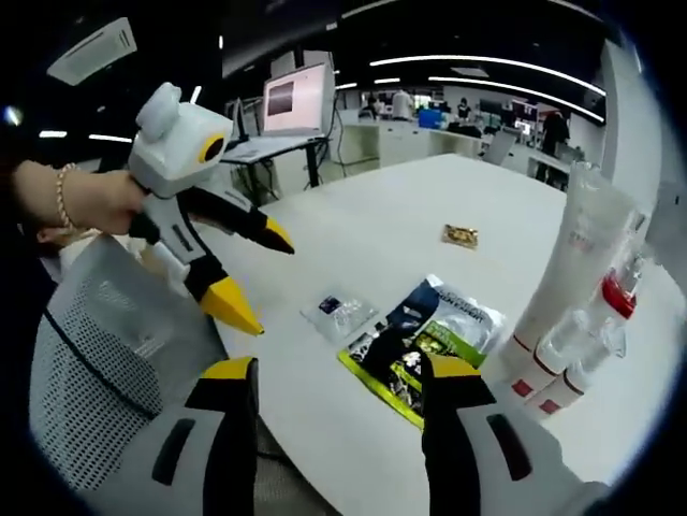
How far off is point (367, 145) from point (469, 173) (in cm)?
320.0

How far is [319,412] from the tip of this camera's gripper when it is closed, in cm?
8.5

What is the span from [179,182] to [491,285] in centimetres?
35.8

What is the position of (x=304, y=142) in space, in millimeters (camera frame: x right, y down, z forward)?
(-98, -323, 566)

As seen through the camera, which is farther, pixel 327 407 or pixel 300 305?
pixel 300 305

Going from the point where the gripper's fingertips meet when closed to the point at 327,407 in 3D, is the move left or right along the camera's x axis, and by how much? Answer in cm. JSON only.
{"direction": "left", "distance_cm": 2.1}

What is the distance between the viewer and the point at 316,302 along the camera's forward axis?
265mm

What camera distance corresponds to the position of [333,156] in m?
3.446

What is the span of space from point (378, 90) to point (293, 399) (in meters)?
5.700

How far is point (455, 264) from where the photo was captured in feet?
0.971

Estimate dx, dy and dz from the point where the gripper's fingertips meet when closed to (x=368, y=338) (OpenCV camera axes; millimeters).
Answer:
(18, 23, 90)

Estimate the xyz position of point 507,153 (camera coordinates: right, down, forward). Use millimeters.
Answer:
(1411, -895, 1377)

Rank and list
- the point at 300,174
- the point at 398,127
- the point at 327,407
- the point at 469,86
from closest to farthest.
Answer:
the point at 327,407, the point at 300,174, the point at 398,127, the point at 469,86

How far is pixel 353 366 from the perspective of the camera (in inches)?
7.64

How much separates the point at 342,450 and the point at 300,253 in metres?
0.281

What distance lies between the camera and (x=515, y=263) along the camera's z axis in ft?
0.924

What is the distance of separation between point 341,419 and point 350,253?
0.773ft

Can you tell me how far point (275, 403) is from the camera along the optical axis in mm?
167

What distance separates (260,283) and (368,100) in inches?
216.44

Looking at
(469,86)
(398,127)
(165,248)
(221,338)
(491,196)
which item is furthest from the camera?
(469,86)

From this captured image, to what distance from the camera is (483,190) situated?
1.758ft

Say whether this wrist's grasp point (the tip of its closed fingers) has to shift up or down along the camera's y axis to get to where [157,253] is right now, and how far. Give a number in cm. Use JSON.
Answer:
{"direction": "up", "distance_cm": 6.0}

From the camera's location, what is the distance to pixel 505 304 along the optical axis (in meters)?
0.225

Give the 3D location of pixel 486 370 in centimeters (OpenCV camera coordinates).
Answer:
(14.0, 10.6, 16.5)

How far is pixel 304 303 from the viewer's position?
0.266 metres

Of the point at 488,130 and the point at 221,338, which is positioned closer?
the point at 221,338

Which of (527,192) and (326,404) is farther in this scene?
(527,192)
